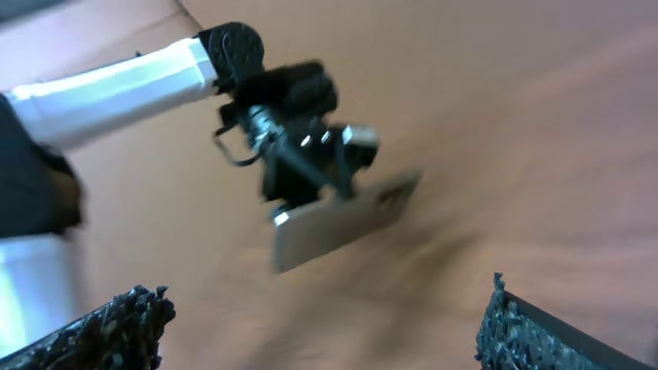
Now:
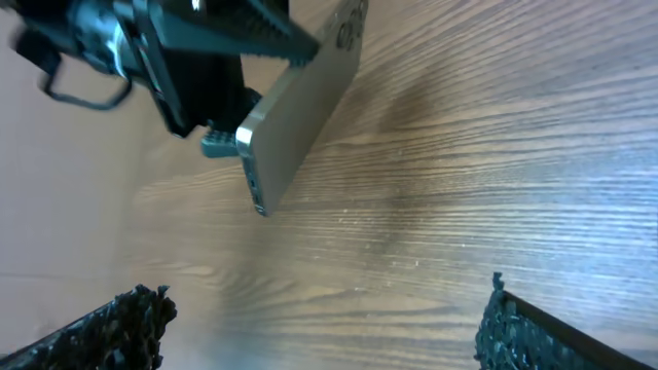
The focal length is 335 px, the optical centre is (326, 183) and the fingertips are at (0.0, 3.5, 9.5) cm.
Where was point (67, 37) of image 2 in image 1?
[244, 121]
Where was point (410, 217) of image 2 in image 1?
[421, 319]
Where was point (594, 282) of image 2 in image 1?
out of view
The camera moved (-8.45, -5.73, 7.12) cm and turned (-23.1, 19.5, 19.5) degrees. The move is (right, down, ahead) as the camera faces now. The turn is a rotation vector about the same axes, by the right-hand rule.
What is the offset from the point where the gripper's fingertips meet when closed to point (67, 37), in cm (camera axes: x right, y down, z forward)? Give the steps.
Match in image 1: (244, 121)
Lens distortion: too large to triangulate
Depth by eye: about 21.5 cm
Right of the camera: about -16.8 cm
Down from the camera: about -9.5 cm
From the fingertips = (right, down, depth) - fingertips = (-16.8, -9.5, 21.5) - (0.0, 3.5, 9.5) = (-16.8, -13.0, 12.0) cm
Between the fingers? no
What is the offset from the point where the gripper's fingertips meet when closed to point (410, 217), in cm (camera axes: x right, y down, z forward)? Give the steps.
Match in image 1: (421, 319)
Lens distortion: small
Without the rotation = (421, 319) rotated by (23.1, -19.5, -19.5) degrees = (317, 159)
Disparity in x = 317 - 410 = -93 px
Pixels from centre = 317 - 326 = -9 px
Depth = (focal length * move right - pixels from centre * move ahead) / disparity = (335 * (-8.45) - (-9) * 7.12) / (-93) = (-2830.75 - (-64.08)) / (-93) = -2766.67 / (-93) = 29.7 cm
Right of the camera = (x - centre x) * depth / focal length = (410 - 326) * 29.7 / 335 = 7.4 cm
Down from the camera = (y - centre y) * depth / focal length = (217 - 183) * 29.7 / 335 = 3.0 cm
From the fingertips = (right, down, depth) - fingertips = (7.4, 3.0, 29.7) - (0.0, 3.5, 9.5) = (7.4, -0.5, 20.2) cm
Between the fingers? no
